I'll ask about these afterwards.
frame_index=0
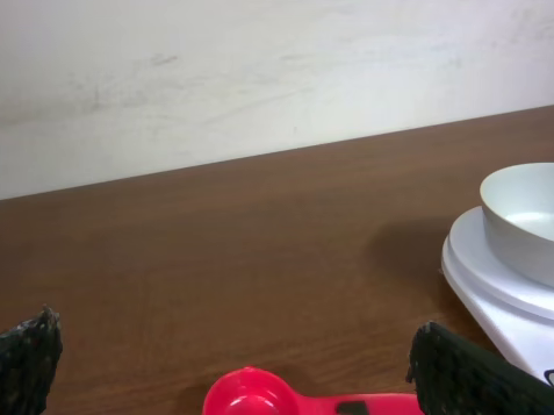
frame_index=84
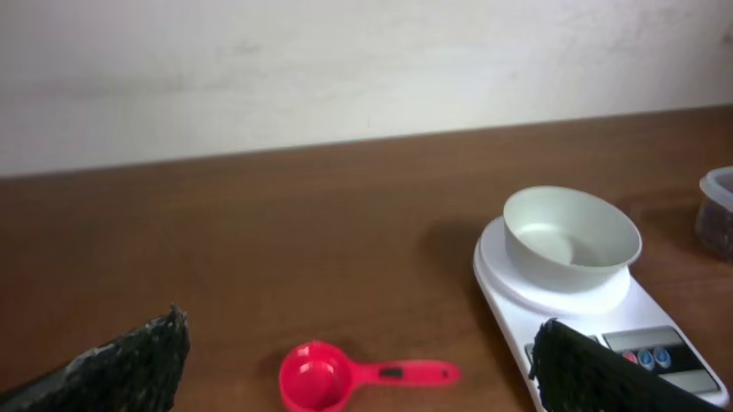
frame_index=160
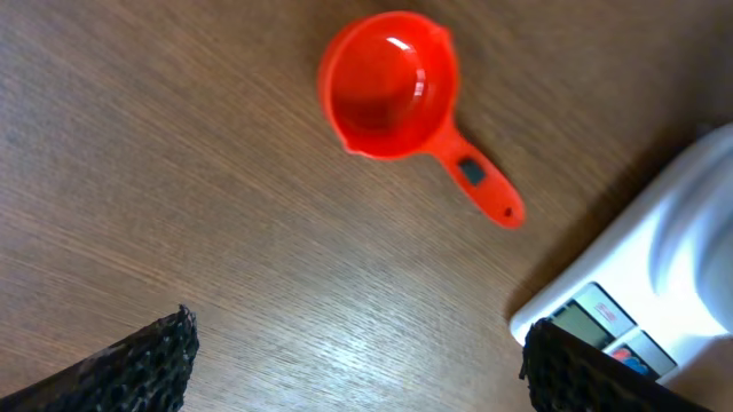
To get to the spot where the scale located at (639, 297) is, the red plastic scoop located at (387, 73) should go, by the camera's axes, 6.7 inches to the right, 4.8 inches down and 2.8 inches forward.
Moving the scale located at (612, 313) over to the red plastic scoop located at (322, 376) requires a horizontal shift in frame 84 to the left.
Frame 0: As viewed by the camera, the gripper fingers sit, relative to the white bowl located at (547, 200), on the left.
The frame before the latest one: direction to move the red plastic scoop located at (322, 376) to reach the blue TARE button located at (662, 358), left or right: right
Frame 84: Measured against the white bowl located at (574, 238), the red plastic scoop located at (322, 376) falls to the left in the image.
